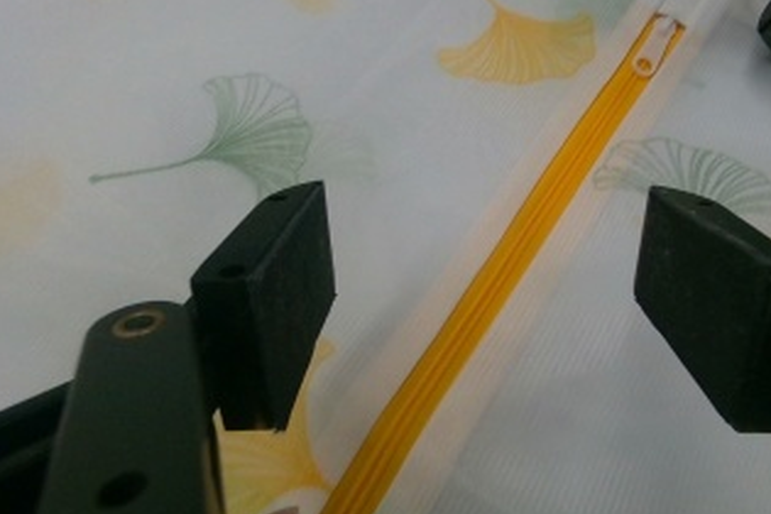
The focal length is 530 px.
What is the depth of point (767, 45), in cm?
17.4
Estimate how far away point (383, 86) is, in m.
0.165
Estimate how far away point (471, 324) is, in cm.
13.5
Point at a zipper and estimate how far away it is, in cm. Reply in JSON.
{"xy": [383, 451], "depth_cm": 12.2}
